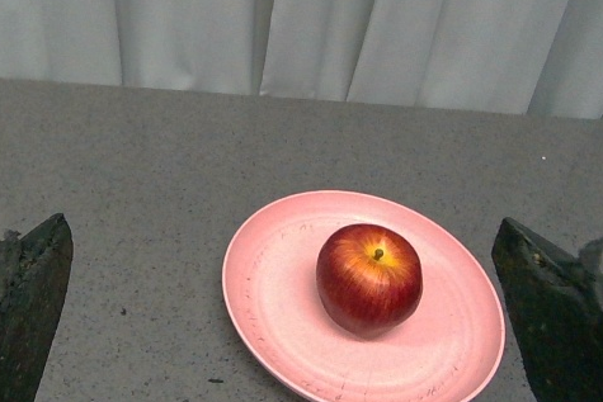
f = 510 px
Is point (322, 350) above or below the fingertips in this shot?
In the shot, point (322, 350) is below the fingertips.
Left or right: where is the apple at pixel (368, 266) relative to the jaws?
Right, judging by the image.
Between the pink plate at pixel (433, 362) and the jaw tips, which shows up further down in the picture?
In the picture, the pink plate at pixel (433, 362) appears further down.
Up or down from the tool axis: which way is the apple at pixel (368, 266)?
To aim directly at the apple at pixel (368, 266), the end effector must shift, in its own frame, down.
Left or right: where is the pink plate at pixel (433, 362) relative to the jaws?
Right, judging by the image.
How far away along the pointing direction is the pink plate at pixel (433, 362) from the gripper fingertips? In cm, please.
The pink plate at pixel (433, 362) is 16.7 cm ahead.
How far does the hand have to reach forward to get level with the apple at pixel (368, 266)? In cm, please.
It's 19.5 cm.
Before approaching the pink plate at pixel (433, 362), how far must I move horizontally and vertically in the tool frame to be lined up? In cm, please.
In gripper coordinates, pointing the fingers straight at the pink plate at pixel (433, 362) calls for a shift of 14.3 cm to the right and 26.9 cm down.
